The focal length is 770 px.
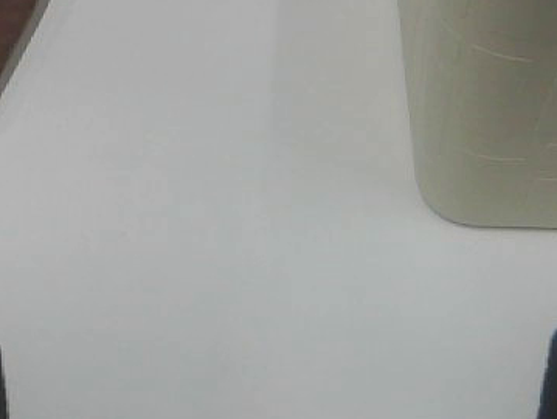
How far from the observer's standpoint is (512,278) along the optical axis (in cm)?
40.5

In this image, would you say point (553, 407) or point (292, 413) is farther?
point (292, 413)

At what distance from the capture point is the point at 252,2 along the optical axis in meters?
0.55

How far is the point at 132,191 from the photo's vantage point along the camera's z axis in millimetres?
443

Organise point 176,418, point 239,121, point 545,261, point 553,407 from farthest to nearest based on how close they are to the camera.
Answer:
point 239,121, point 545,261, point 176,418, point 553,407

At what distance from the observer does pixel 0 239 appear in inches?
16.70

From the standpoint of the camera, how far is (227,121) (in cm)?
47.6

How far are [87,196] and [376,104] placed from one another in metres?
0.18

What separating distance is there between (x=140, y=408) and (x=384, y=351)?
119mm

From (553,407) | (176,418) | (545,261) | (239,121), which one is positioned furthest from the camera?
(239,121)

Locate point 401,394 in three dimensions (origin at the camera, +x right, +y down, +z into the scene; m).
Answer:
(0.057, 0.087, 0.367)

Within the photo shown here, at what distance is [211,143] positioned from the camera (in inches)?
18.31

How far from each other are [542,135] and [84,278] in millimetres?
239

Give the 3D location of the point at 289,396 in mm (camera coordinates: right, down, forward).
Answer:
(5, 88, 367)

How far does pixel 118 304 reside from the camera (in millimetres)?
398

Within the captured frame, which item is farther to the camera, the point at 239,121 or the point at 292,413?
the point at 239,121

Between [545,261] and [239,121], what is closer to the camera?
[545,261]

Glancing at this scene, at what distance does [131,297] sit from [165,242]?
37 mm

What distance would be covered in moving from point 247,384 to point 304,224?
0.322 ft

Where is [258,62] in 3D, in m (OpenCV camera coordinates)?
(-0.013, -0.097, 0.508)

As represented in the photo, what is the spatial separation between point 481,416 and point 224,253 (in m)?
0.15

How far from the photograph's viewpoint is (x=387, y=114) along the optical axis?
0.48 meters

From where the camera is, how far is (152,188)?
1.460 feet
